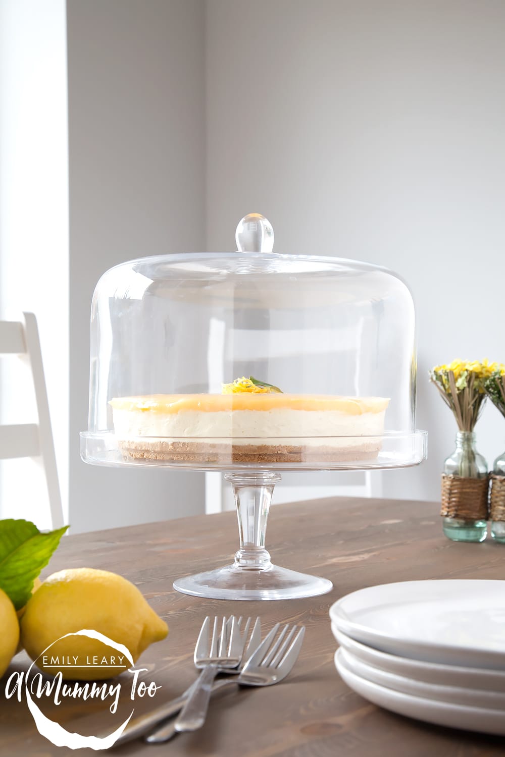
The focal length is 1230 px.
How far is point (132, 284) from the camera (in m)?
1.158
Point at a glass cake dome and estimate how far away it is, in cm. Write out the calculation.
Location: (253, 380)
Edge pixels: (90, 365), (414, 395)
Size in the image = √((414 - 90)² + (395 - 365)²) = 325 px
Real size ≈ 30.3 cm
Distance = focal length · real size / size in the image = 1230 · 30.3 / 325 = 114.7 cm
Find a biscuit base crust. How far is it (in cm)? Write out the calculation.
Location: (245, 452)
Edge pixels: (122, 452), (377, 454)
Size in the image = √((377 - 122)² + (454 - 452)²) = 255 px
Real size ≈ 20.4 cm
Distance = focal length · real size / size in the image = 1230 · 20.4 / 255 = 98.4 cm
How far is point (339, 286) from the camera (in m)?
1.139
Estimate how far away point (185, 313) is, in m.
1.171
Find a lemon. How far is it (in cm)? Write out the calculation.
Location: (88, 613)
Edge pixels: (21, 628), (163, 620)
Size in the image = √((163 - 21)² + (628 - 620)²) = 142 px
Real size ≈ 8.3 cm
Distance = focal length · real size / size in the image = 1230 · 8.3 / 142 = 71.9 cm
